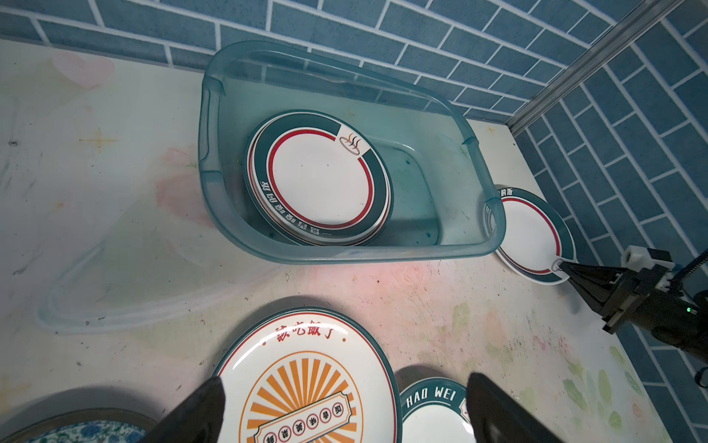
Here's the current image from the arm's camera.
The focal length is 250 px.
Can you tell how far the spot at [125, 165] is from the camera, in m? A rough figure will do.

It's roughly 0.26 metres from the lens.

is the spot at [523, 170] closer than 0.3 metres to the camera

No

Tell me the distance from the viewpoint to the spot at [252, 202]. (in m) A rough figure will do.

Roughly 0.30 metres.

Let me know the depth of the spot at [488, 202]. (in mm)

Approximately 348 millimetres.

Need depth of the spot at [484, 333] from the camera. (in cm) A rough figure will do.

The depth is 36 centimetres.

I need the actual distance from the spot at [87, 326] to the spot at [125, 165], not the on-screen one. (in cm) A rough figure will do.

That's roughly 15 centimetres.

